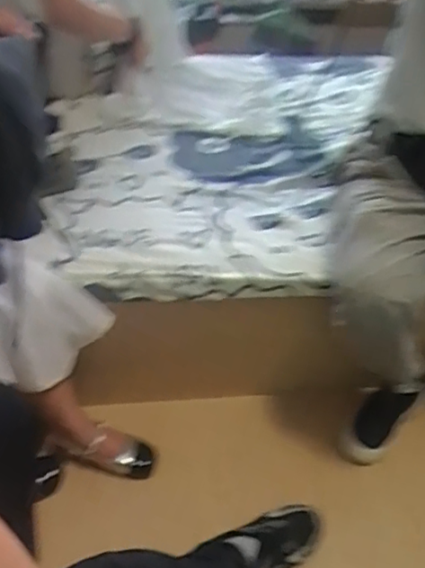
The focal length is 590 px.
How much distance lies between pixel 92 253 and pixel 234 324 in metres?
0.383

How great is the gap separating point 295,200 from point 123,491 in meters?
0.712

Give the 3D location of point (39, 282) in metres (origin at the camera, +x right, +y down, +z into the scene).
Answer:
(-0.310, -0.003, 1.055)

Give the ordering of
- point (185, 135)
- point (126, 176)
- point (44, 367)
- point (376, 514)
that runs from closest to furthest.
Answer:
point (44, 367)
point (376, 514)
point (126, 176)
point (185, 135)

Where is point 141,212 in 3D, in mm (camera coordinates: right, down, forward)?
(-151, -150, 1266)

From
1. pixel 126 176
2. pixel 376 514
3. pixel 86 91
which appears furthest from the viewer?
pixel 86 91

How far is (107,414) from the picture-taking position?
1.220 m

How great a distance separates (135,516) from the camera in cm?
112.7

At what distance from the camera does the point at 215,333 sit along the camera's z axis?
1399mm

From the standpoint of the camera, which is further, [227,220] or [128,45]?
[128,45]

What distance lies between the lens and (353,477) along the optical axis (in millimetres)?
1226

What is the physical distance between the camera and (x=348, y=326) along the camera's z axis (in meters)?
1.110

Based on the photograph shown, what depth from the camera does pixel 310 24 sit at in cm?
243.5

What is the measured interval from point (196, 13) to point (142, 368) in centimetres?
152.2

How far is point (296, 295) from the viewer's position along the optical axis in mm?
1154

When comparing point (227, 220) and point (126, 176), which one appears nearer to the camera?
point (227, 220)

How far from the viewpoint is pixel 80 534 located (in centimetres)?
110.6

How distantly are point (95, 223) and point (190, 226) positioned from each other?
0.191 meters

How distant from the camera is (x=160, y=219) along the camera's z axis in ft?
4.081

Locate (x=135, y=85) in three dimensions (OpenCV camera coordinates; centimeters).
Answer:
(-19.8, -50.2, 154.2)

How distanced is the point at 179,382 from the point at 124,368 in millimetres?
162

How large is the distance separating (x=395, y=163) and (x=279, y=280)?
31.1cm
